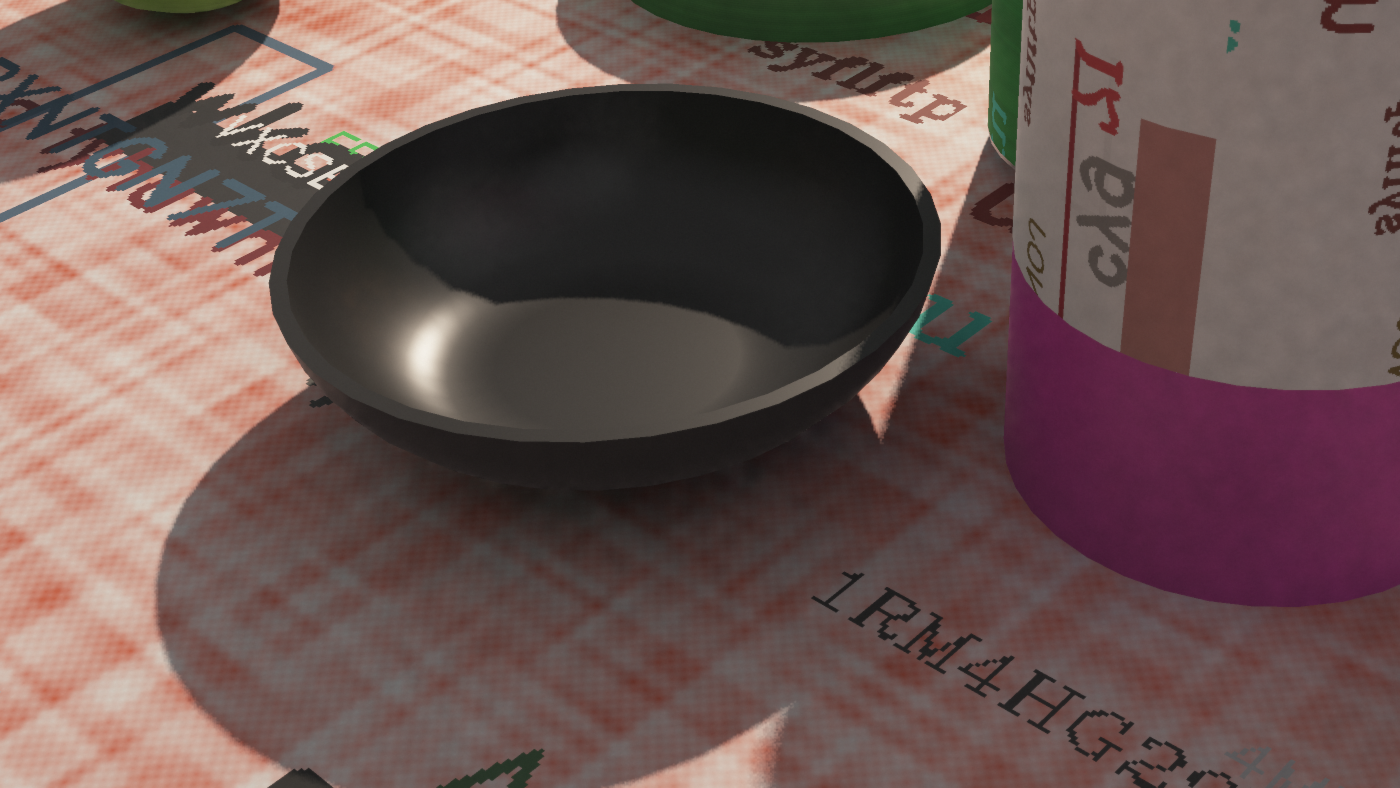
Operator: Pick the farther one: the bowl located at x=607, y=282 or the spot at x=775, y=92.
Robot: the spot at x=775, y=92
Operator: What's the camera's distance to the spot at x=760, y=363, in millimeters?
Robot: 333 mm
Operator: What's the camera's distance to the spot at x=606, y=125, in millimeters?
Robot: 368 mm
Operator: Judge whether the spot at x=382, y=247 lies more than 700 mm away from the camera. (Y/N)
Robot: N
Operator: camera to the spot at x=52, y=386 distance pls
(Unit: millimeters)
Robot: 348 mm
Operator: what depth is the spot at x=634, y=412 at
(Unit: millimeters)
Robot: 324 mm
